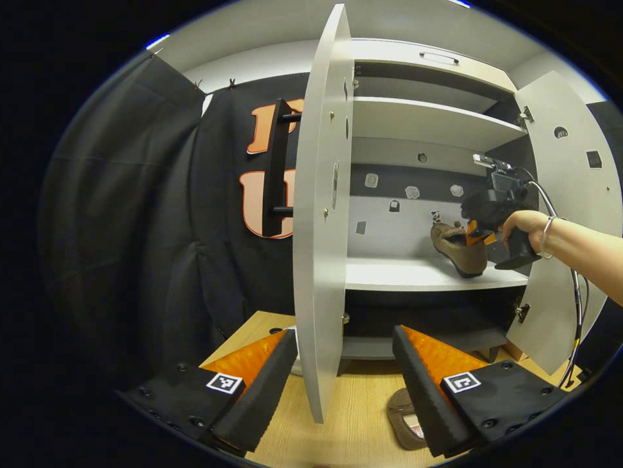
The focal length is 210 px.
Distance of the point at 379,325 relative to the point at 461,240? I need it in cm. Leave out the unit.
34.2
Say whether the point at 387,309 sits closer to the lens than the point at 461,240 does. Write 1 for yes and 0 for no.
0
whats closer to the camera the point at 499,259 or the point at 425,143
point at 499,259
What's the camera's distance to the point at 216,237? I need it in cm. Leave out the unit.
98.9
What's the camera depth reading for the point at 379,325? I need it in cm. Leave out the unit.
50.6
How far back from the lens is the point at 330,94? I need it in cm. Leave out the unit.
14.2
